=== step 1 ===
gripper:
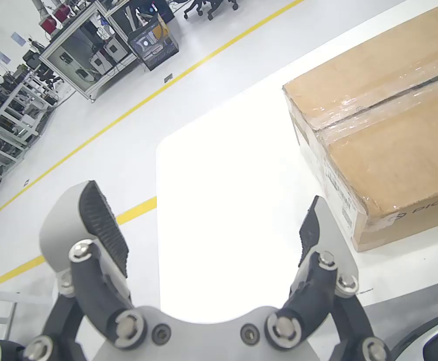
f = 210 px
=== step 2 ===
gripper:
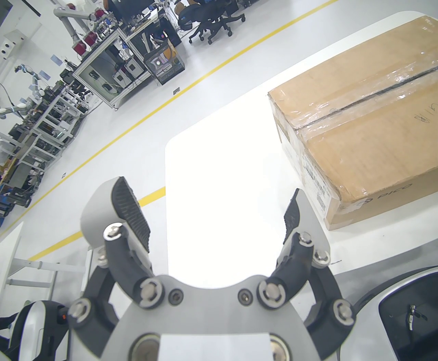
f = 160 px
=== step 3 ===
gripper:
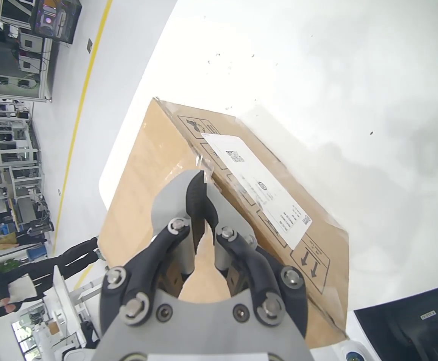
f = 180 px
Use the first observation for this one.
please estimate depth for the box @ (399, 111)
~7.3 inches
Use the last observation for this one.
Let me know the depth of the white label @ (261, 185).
~7.1 inches
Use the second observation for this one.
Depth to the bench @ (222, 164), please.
~17.6 inches
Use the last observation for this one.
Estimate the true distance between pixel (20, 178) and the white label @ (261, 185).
~224.0 inches
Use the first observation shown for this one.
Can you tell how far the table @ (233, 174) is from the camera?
~14.4 inches
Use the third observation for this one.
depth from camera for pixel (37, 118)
~131.2 inches
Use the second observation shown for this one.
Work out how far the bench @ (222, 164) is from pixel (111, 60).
~127.8 inches
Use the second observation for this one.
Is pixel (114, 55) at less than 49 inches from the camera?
No
